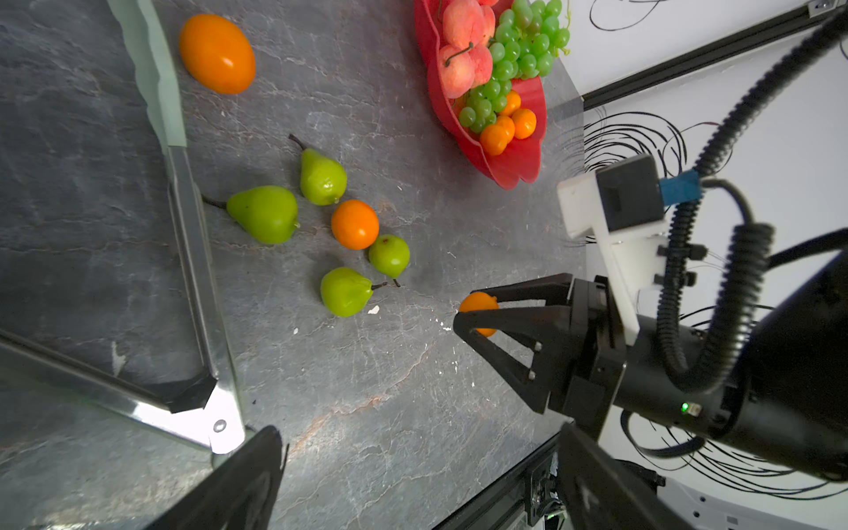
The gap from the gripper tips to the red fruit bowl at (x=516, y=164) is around 13 in.
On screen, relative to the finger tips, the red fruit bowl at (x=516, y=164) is higher.
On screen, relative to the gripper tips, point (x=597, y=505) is lower.
